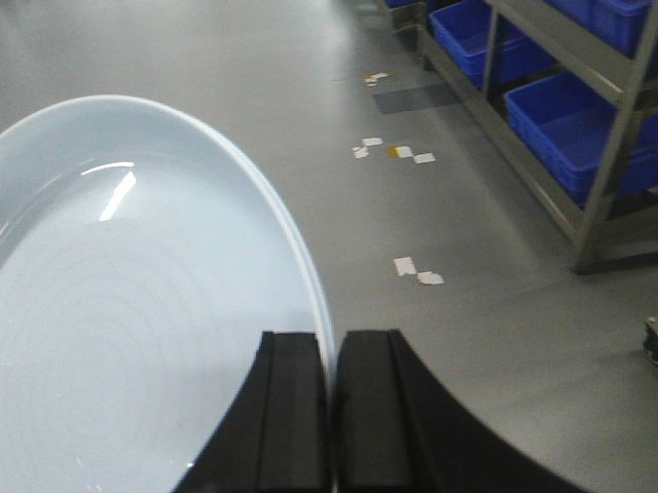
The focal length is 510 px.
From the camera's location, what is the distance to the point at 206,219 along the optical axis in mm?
174

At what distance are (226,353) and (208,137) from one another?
0.233ft

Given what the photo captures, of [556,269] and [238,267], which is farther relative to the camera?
[556,269]

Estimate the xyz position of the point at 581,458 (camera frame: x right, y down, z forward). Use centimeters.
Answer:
(54.8, 49.8, 111.1)

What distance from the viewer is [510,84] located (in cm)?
179.2

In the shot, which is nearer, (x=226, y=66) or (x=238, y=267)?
(x=238, y=267)

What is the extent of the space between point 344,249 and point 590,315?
67.7 centimetres

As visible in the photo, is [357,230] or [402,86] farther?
[402,86]

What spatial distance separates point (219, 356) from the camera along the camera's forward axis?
0.17m

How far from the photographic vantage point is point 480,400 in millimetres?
1210

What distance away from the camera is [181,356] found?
0.19m

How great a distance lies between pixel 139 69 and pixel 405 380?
2583mm

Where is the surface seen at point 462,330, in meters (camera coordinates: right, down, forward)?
(0.354, 0.268, 1.353)

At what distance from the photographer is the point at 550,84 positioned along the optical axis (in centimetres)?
156.7

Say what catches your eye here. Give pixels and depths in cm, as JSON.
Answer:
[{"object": "metal shelf rack", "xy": [609, 185], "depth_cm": 130.8}]

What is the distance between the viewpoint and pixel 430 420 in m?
0.08

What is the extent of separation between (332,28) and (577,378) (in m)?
2.04

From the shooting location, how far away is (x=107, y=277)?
0.672 ft
